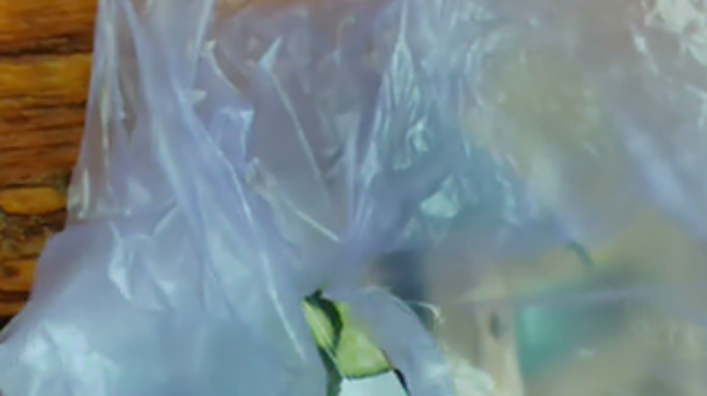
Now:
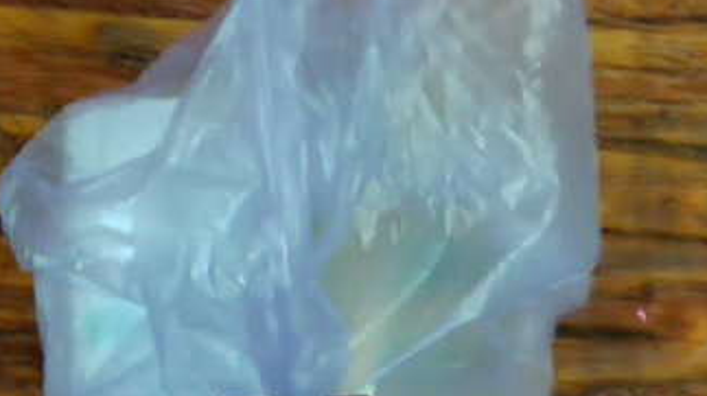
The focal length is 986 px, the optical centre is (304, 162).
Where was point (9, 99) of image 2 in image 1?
[11, 173]
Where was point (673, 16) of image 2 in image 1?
out of view
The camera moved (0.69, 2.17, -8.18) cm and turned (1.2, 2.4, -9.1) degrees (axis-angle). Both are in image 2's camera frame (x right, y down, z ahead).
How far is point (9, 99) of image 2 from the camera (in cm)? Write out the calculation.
Same point in image 1: (11, 173)
Lens distortion: small
Corrected for the turn = (11, 173) rotated by (-1.2, -2.4, 9.1) degrees = (-34, 143)
Shift in y = 143 − 99 = 44 px
Pixels from centre = 143 − 162 = -19 px
Depth = (focal length × move down − pixels from centre × move ahead) ÷ shift = (986 × 2.17 − (-19) × (-8.18)) ÷ 44 = (2139.62 − 155.42) ÷ 44 = 1984.2 ÷ 44 = 45.1 cm
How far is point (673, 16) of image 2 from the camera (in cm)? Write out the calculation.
Same point in image 1: out of view, so can't triangulate
Estimated depth ≈ 48.0 cm
